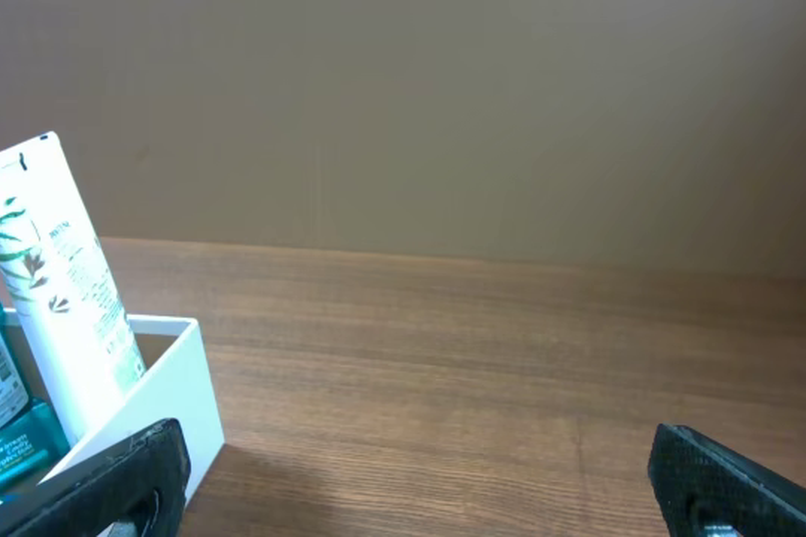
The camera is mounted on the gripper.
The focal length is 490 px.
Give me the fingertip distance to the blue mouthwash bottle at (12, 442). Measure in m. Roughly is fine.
0.32 meters.
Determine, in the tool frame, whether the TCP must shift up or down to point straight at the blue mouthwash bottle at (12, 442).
Down.
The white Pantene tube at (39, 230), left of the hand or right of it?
Left.
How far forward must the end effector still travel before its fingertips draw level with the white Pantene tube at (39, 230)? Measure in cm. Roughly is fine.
13 centimeters.
